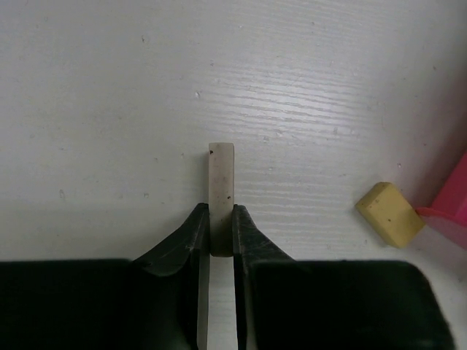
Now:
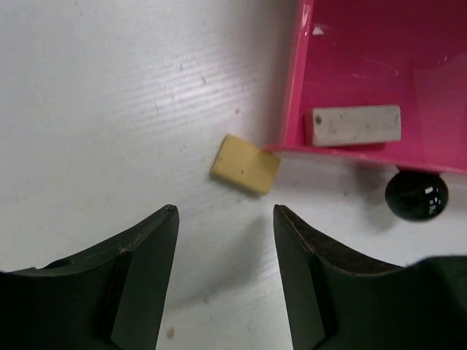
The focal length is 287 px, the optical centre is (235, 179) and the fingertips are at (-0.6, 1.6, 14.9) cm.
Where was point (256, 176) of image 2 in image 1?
[399, 229]
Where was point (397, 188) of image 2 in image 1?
out of view
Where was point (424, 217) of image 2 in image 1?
out of view
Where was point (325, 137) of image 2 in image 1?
out of view
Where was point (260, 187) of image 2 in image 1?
[397, 240]
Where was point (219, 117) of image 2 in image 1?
[382, 163]
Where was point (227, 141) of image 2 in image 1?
[388, 188]
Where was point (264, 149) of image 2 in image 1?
[416, 209]
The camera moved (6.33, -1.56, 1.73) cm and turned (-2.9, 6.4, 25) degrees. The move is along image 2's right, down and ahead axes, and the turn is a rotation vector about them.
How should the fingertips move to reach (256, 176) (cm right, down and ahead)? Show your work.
Match in image 1: (399, 229)
Lens distortion: small
Corrected for the turn = (399, 229) rotated by (2.9, -6.4, -25) degrees = (362, 149)
Shift in x = 362 - 256 = 106 px
Pixels from centre = 362 - 235 = 127 px
Depth = (focal length · move right - pixels from centre · move ahead) / shift = (287 · 6.33 - 127 · 1.73) / 106 = (1816.71 - 219.71) / 106 = 1597 / 106 = 15.1 cm
Right of the camera = (x - centre x) · depth / focal length = (256 - 235) · 15.1 / 287 = 1.1 cm
Down from the camera = (y - centre y) · depth / focal length = (176 - 179) · 15.1 / 287 = -0.2 cm
From the fingertips = (right, down, depth) - fingertips = (1.1, -0.2, 15.1) - (-0.6, 1.6, 14.9) = (1.7, -1.8, 0.2) cm
Is that point where the fingertips would close? maybe
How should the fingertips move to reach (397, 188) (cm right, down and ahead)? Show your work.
Match in image 1: out of view, so can't triangulate
Estimated depth ≈ 15.4 cm
Right of the camera = (x - centre x) · depth / focal length = (397 - 235) · 15.4 / 287 = 8.7 cm
Down from the camera = (y - centre y) · depth / focal length = (188 - 179) · 15.4 / 287 = 0.5 cm
From the fingertips = (right, down, depth) - fingertips = (8.7, 0.5, 15.4) - (-0.6, 1.6, 14.9) = (9.3, -1.1, 0.5) cm
Is that point where the fingertips would close? no
